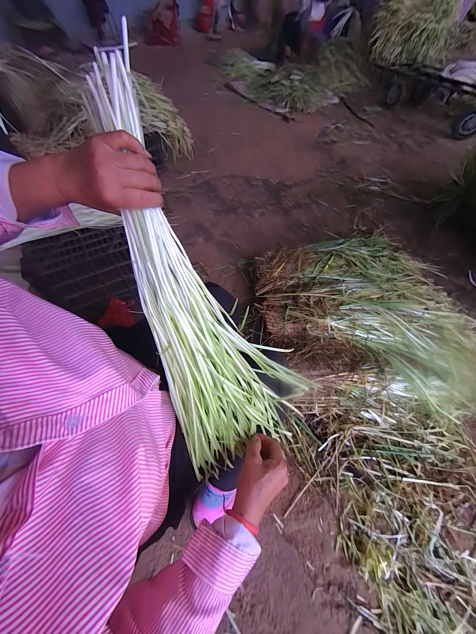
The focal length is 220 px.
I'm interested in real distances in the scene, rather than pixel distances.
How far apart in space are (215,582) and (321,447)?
17.96 inches

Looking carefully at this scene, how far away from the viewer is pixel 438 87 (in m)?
1.617

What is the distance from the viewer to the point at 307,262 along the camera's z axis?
33.59 inches

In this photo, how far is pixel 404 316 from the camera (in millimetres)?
680

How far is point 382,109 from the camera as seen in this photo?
179.2 cm

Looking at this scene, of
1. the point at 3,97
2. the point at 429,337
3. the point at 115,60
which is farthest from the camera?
the point at 3,97

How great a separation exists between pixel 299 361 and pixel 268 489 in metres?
0.382

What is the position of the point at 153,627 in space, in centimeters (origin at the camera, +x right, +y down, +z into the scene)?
(-8.9, 32.9, 23.8)

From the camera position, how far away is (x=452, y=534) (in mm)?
540

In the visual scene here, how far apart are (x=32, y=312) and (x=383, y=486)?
821 millimetres

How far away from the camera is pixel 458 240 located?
96.6 centimetres

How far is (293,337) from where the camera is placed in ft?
2.423

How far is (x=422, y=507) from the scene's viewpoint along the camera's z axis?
0.558 meters

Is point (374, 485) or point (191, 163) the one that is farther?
point (191, 163)

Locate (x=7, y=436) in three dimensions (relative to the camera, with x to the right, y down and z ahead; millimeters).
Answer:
(-173, 90, 169)

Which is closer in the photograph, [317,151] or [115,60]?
[115,60]

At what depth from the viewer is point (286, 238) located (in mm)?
1132

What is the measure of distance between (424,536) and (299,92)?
8.902ft

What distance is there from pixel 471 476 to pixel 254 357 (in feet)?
2.299

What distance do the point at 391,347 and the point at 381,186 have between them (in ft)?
3.653

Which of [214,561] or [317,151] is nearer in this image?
[214,561]

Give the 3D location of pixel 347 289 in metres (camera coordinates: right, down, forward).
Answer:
(0.370, -0.094, 0.755)

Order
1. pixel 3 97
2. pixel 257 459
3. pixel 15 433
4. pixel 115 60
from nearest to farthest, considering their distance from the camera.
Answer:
pixel 15 433 < pixel 115 60 < pixel 257 459 < pixel 3 97
